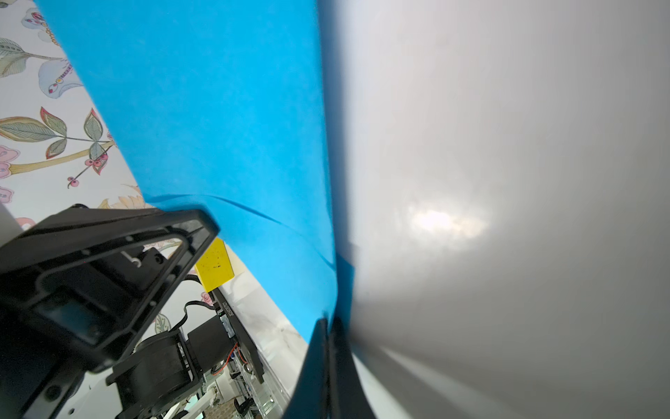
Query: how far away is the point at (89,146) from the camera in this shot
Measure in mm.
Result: 487 mm
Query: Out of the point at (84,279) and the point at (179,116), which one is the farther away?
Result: the point at (84,279)
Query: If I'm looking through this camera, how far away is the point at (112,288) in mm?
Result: 116 mm
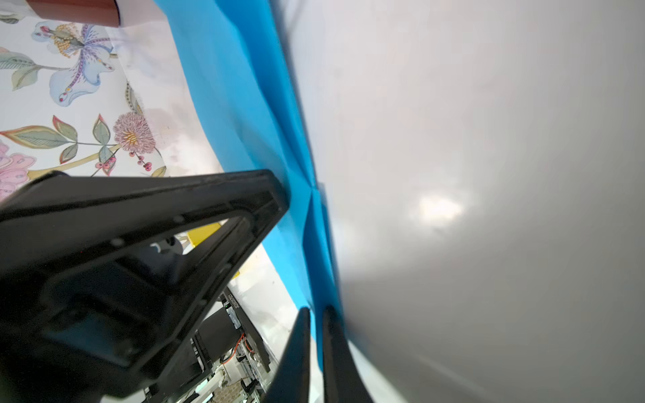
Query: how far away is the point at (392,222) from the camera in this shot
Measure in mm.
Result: 51 mm
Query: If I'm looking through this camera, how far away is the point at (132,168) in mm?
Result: 537 mm
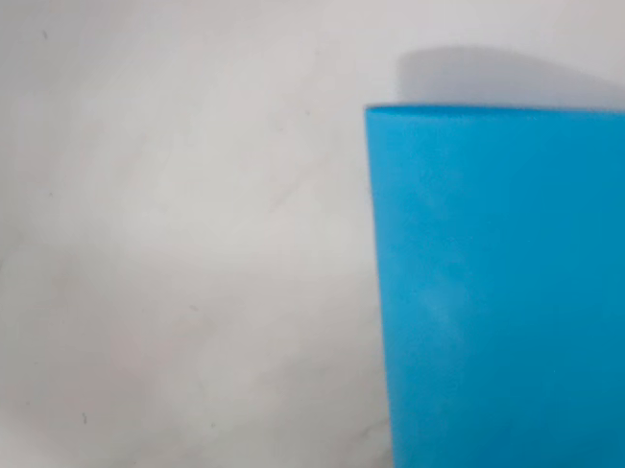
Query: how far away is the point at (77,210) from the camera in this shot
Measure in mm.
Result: 135 mm
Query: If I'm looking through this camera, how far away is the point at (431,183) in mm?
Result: 75 mm
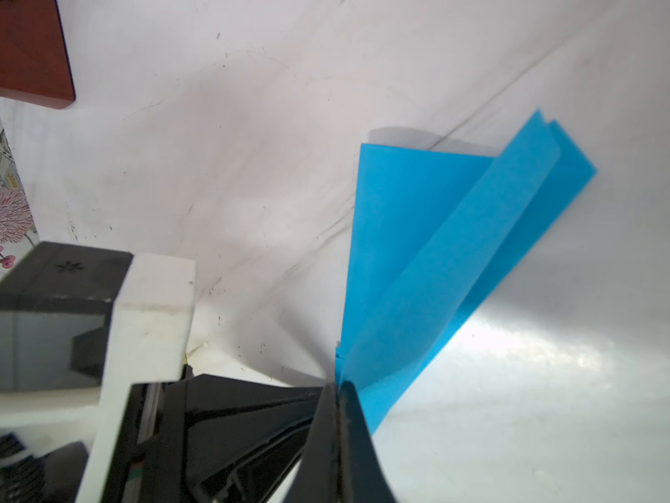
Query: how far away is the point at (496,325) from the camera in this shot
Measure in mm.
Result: 111 mm
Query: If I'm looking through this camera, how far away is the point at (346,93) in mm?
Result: 116 mm
